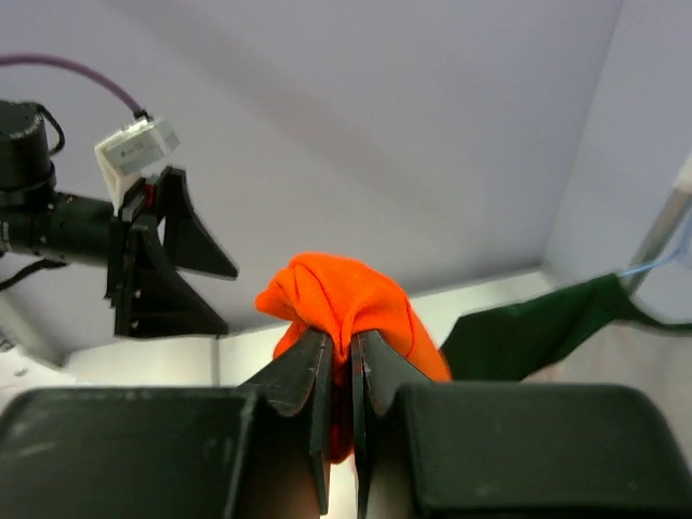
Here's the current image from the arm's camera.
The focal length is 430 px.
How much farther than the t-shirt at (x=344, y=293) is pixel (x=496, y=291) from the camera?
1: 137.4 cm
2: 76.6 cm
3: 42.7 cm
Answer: 2
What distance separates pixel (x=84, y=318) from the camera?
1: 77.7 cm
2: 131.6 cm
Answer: 1
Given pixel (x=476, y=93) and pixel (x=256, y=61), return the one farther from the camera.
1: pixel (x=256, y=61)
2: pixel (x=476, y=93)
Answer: 2
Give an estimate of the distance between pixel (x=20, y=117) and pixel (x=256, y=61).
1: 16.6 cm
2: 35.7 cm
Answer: 2
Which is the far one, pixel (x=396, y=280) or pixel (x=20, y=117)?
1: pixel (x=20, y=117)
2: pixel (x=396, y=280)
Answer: 2
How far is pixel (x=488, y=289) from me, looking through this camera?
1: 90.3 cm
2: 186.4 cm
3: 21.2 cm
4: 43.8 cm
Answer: 1
